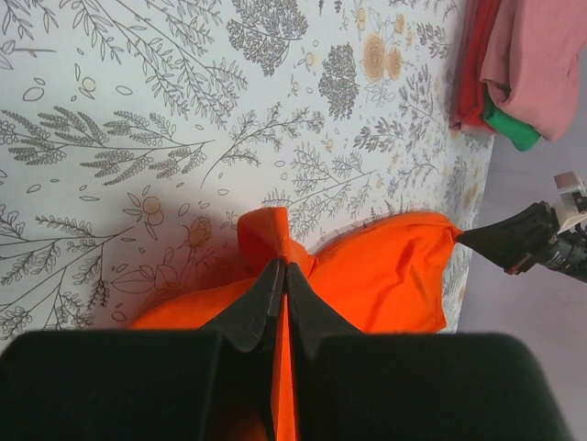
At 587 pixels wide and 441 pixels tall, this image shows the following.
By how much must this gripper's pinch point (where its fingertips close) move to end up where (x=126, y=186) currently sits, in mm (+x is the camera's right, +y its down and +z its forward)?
(-83, -38, 39)

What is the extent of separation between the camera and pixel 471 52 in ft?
1.516

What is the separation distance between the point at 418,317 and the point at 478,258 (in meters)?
0.330

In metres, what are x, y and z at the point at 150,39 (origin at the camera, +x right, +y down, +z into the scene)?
(-0.069, -0.094, 0.182)

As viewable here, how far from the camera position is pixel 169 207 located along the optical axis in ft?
0.691

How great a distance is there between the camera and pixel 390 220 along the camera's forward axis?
411 millimetres

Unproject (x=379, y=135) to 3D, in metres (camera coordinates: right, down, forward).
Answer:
(0.096, -0.092, 0.373)

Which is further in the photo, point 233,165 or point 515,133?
point 515,133

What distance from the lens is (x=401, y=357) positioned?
31 mm

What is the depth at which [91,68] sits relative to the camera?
165mm

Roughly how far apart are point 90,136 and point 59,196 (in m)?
0.032

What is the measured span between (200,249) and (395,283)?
319 millimetres

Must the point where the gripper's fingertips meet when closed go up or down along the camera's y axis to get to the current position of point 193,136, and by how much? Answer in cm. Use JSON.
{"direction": "up", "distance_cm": 7.0}

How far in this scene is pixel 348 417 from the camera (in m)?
0.028

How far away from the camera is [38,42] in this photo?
0.487 feet

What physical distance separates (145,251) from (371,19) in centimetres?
27.7

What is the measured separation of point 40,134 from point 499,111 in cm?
50.3

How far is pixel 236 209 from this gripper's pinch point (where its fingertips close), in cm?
10.9

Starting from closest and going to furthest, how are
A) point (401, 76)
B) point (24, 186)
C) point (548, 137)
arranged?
point (24, 186) → point (401, 76) → point (548, 137)

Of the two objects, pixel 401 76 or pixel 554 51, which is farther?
pixel 554 51

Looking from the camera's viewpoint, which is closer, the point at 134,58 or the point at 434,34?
the point at 134,58

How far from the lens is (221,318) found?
8.5 cm

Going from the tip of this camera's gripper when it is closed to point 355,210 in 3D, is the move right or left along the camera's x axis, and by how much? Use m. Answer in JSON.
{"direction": "right", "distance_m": 0.072}

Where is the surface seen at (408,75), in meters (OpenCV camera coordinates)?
(0.135, -0.163, 0.393)

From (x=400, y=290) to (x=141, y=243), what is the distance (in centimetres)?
38.6

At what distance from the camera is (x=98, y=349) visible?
0.032 metres

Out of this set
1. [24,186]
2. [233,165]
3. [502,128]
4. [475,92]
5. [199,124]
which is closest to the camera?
[24,186]
